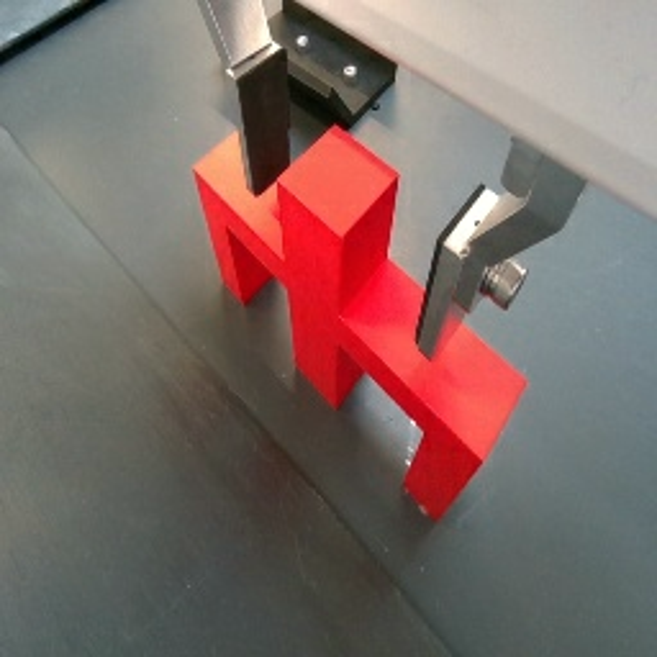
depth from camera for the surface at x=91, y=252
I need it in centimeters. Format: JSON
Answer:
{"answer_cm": 23.2}
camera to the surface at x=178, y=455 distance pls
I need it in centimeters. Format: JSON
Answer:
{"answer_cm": 15.7}
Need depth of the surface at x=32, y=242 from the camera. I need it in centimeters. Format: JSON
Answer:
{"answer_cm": 20.8}
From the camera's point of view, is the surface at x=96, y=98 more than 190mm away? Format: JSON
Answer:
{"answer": true}
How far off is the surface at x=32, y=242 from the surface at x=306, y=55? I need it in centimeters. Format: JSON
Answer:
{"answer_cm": 22.8}
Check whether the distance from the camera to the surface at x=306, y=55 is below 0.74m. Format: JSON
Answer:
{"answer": true}
